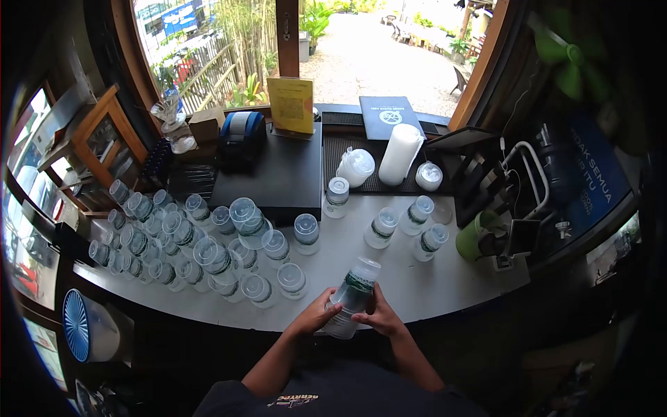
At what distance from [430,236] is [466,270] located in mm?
231

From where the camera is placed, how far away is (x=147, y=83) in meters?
0.555

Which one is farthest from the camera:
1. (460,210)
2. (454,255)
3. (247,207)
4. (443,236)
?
(460,210)

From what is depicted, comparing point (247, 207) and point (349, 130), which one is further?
point (349, 130)

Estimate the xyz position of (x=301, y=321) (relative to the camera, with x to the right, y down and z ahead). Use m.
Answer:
(-0.063, 0.250, 0.400)

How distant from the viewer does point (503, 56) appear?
0.448 meters

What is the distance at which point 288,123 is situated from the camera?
68.9cm

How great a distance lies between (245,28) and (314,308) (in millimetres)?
3021

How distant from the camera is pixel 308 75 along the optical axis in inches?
127.96

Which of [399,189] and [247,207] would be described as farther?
[399,189]

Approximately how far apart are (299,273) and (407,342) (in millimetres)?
295

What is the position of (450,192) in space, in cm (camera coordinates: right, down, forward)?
(47.1, -4.1, 74.8)

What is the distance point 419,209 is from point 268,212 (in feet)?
1.451

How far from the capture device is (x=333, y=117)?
0.853 metres

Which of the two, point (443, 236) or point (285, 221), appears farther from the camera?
point (285, 221)

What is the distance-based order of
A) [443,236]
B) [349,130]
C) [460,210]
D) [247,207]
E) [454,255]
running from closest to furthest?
[247,207]
[443,236]
[454,255]
[460,210]
[349,130]

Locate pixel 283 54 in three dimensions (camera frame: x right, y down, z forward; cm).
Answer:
(-16.7, -52.0, 60.4)

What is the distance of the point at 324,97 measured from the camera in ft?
9.814

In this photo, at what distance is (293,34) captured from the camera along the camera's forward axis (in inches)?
21.05

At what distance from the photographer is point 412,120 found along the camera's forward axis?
0.810 m

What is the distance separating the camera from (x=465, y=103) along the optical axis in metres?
0.724

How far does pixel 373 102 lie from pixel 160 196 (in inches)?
36.72

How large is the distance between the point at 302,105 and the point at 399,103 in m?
0.498
